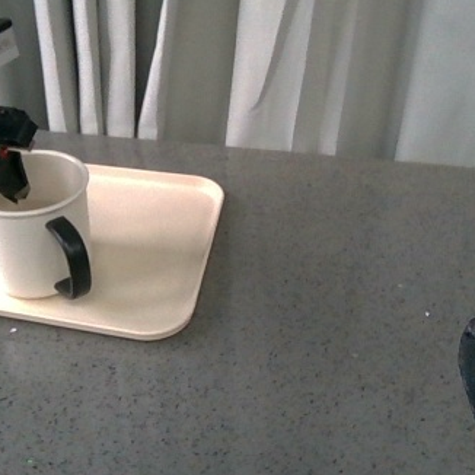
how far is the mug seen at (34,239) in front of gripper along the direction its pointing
Roughly 0.269 meters.
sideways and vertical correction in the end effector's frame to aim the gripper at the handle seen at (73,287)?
Left: 0.080 meters; down: 0.192 meters.
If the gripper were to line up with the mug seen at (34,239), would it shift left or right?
Left.
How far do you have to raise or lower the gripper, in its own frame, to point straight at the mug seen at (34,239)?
Down: 0.160 meters.
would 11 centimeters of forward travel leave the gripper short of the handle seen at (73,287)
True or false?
True.
